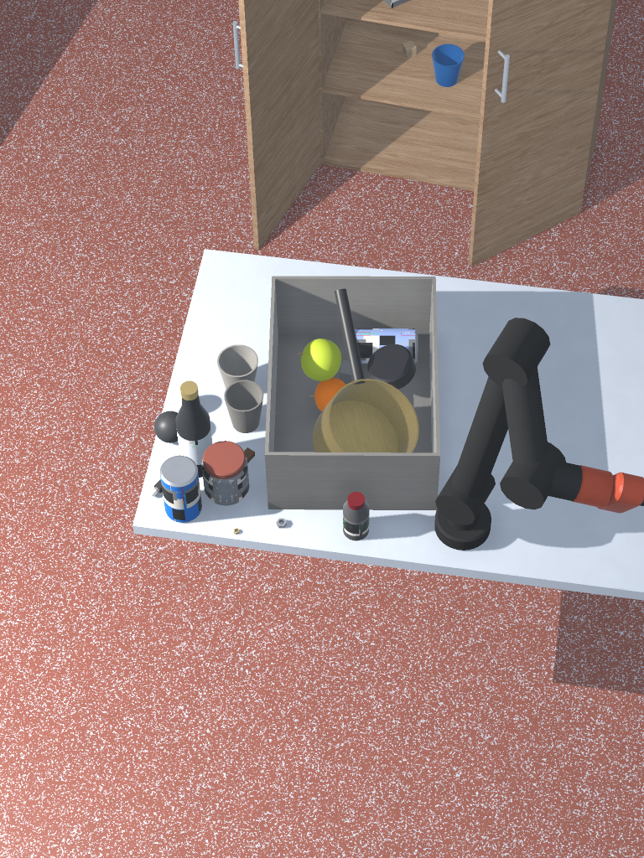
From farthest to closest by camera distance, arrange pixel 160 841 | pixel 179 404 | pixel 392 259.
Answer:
1. pixel 392 259
2. pixel 160 841
3. pixel 179 404

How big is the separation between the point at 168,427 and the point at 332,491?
1.078 feet

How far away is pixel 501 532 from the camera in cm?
331.9

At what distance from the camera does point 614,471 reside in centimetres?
339.2

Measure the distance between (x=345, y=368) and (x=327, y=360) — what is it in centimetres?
10.6

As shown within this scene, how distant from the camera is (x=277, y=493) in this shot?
3310 millimetres

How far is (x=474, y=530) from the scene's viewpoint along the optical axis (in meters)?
3.28

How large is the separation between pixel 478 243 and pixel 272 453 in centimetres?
160.1

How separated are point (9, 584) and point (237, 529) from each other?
1048mm

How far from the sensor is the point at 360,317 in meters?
3.53

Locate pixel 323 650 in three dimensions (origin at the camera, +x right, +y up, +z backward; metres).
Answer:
(0.003, -0.483, -4.093)

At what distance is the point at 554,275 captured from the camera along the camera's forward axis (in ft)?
15.44

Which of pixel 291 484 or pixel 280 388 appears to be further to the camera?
pixel 280 388

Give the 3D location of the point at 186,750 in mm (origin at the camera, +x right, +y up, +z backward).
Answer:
(-285, -677, -3959)

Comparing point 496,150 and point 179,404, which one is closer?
point 179,404

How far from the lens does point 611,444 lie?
3426mm

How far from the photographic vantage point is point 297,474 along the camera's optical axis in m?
3.26
